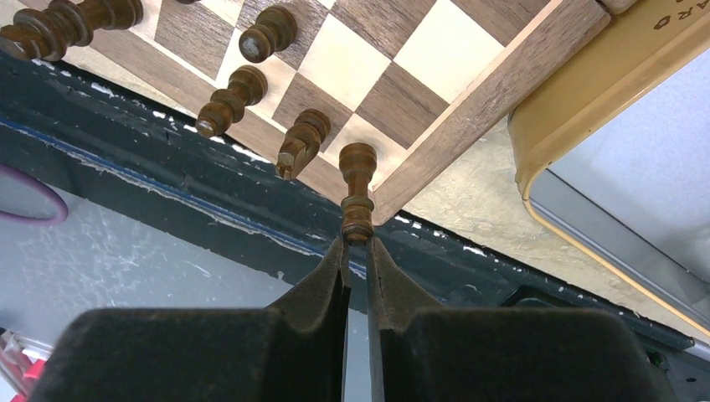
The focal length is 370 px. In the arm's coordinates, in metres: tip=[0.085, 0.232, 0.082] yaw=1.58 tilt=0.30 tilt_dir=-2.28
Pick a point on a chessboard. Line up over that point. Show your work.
Chessboard: at (415, 69)
Going straight down, the gripper lands at: (380, 175)
Gap right in the image ≈ 0.013 m
Gap up in the image ≈ 0.056 m
Image right, in the arm's axes = (cos(yaw), sin(yaw)) = (cos(1.58), sin(1.58)) = (-0.009, 1.000)
Image up, in the arm's axes = (-sin(yaw), cos(yaw)) = (-1.000, -0.009)
Move = gap right × image right + gap up × image up = 0.013 × (-0.009, 1.000) + 0.056 × (-1.000, -0.009) = (-0.056, 0.012) m
New position = tip + move = (0.085, 0.232) + (-0.056, 0.012) = (0.029, 0.244) m
Distance to move = √((-0.056)² + 0.012²) = 0.057 m
Lined up to begin with (within 0.02 m)? 0.057 ≥ 0.02, so no
